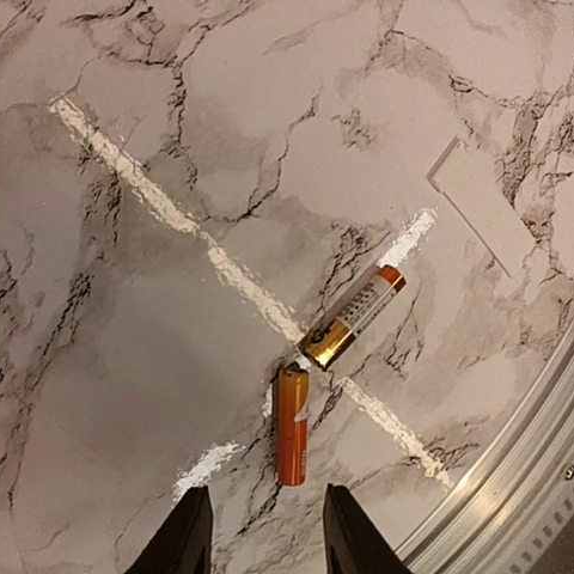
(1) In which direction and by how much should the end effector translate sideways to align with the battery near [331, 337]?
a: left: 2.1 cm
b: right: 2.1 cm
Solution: b
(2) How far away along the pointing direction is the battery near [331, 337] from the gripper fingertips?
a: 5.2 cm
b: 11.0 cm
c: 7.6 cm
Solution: a
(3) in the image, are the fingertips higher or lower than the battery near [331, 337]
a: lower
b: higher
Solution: a
